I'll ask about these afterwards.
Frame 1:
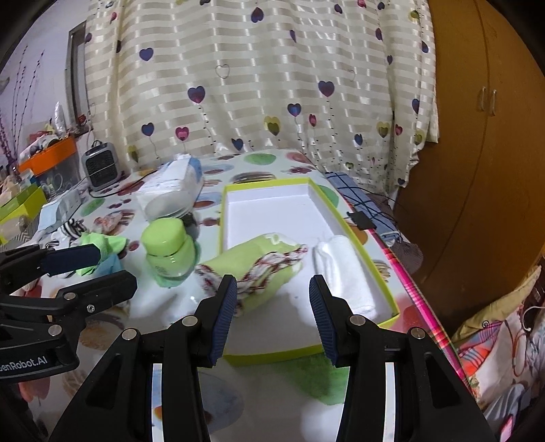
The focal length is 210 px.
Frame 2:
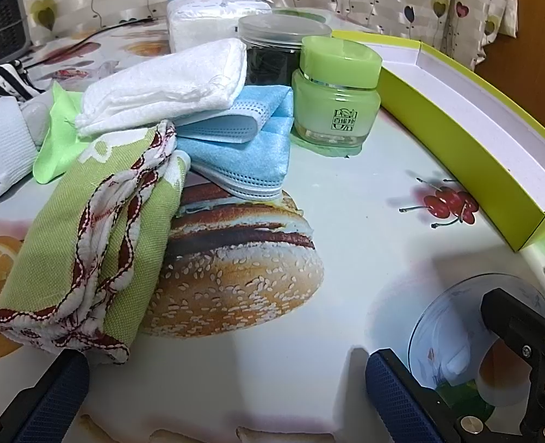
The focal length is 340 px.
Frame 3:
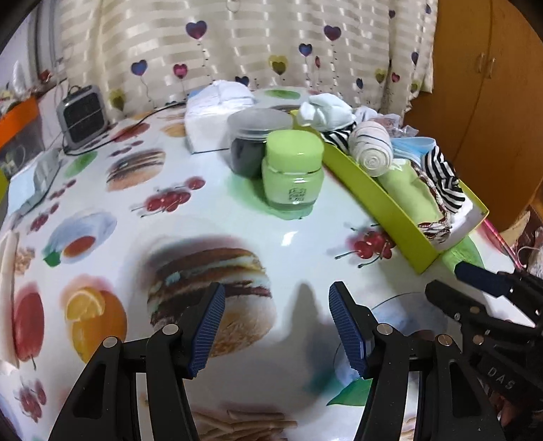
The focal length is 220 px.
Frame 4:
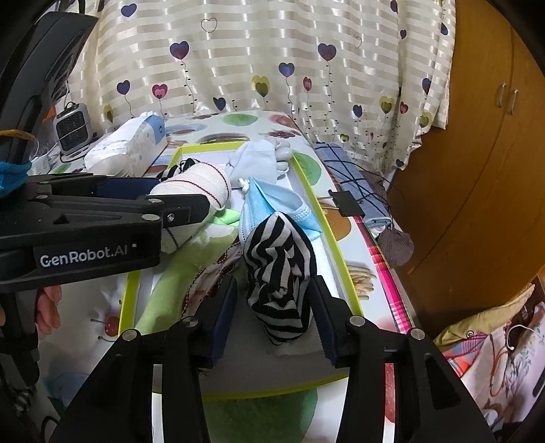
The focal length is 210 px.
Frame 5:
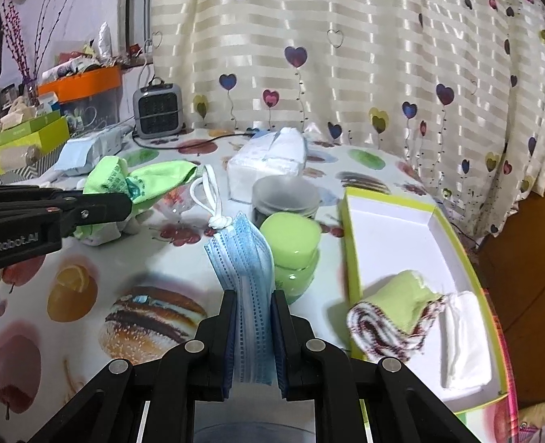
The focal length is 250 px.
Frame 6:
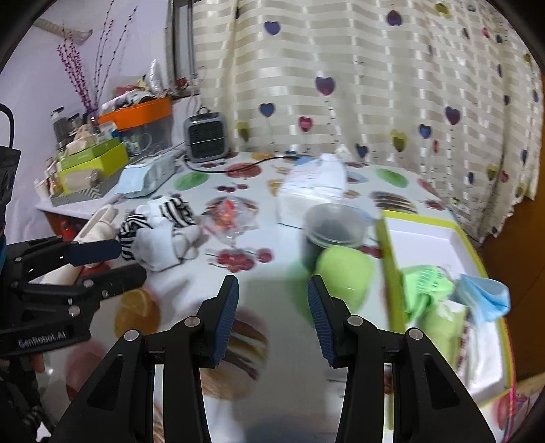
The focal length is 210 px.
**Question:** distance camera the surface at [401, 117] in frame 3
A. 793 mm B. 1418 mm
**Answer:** A

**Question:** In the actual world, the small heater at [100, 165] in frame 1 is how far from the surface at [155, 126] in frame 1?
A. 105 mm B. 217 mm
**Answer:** B

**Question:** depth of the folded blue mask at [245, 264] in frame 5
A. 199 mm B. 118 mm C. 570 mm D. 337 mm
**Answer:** B

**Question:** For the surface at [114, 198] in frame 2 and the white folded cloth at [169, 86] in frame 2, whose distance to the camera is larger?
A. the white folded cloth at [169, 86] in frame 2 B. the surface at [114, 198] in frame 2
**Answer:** A

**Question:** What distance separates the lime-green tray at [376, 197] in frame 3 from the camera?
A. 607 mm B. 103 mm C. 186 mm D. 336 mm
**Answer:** C

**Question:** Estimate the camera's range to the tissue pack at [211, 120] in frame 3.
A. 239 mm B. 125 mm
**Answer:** A

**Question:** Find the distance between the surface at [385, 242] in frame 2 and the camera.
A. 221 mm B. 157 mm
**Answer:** B

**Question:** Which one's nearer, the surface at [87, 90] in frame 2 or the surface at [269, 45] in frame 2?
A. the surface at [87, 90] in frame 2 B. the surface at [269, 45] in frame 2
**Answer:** A

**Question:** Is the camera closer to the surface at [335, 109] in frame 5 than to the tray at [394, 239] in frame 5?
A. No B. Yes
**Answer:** A

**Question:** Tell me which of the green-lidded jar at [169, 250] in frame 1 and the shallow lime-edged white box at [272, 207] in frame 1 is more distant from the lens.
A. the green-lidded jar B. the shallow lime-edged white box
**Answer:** B

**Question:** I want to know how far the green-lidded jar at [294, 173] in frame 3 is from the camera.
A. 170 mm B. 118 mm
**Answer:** A

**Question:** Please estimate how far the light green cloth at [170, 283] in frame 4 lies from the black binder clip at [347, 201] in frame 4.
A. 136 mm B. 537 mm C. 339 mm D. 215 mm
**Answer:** D

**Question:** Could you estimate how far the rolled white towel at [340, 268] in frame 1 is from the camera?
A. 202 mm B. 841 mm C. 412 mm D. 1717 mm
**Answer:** A

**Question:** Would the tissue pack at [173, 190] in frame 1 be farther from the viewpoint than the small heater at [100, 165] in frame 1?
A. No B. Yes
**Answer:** A

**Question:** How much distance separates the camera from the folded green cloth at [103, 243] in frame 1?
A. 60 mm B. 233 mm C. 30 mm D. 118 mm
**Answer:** B

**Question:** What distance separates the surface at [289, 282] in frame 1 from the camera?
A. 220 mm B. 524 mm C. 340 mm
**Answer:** A

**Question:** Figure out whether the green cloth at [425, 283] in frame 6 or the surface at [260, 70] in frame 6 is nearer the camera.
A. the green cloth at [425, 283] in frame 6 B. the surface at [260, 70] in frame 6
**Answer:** A

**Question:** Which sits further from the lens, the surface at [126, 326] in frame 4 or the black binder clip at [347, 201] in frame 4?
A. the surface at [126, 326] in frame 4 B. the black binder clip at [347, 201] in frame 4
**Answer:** B

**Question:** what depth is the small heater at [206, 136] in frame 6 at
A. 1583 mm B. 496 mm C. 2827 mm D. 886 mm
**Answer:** B

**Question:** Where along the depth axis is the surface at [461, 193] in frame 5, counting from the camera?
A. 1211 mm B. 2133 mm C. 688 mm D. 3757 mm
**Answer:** C

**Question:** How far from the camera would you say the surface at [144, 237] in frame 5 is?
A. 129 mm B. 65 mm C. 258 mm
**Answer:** C

